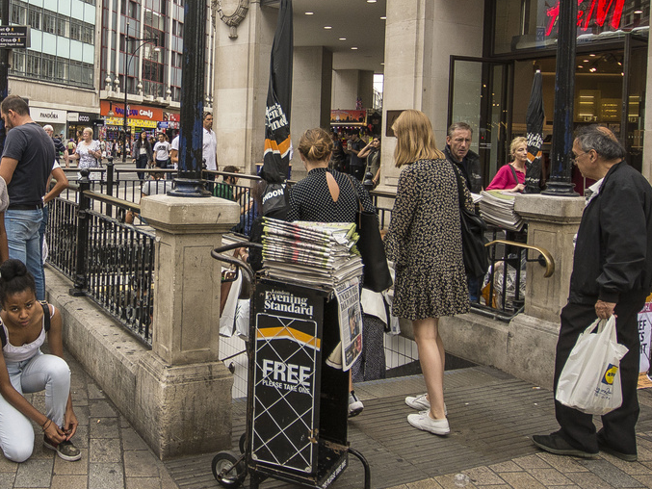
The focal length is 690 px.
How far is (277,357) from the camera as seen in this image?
3.62 meters

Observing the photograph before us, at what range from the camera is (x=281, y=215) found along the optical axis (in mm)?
4412

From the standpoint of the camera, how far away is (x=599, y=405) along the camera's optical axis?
180 inches

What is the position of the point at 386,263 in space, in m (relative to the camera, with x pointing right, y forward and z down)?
(0.34, 4.59, 0.10)

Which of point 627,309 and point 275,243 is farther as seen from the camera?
point 627,309

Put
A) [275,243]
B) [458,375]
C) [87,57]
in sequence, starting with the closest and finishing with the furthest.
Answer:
[275,243] < [458,375] < [87,57]

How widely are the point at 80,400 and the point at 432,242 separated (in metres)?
2.72

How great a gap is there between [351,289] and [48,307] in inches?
70.8

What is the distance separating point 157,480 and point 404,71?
38.8 feet

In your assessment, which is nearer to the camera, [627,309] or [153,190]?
[627,309]

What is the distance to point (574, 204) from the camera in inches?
227

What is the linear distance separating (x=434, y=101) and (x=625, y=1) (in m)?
3.63

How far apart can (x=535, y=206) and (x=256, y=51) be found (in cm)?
1309

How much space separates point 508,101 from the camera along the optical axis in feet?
49.0

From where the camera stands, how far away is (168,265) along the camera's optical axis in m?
4.02

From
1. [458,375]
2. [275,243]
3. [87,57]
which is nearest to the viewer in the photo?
[275,243]

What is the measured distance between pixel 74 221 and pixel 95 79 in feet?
181

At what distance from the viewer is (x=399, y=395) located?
5.62 metres

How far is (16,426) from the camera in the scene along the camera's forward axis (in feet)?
12.8

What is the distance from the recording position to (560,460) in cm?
475

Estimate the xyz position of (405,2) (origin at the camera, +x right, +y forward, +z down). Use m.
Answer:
(1.55, 14.28, -4.96)

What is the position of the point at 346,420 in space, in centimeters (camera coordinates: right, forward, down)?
(6, 392, 91)
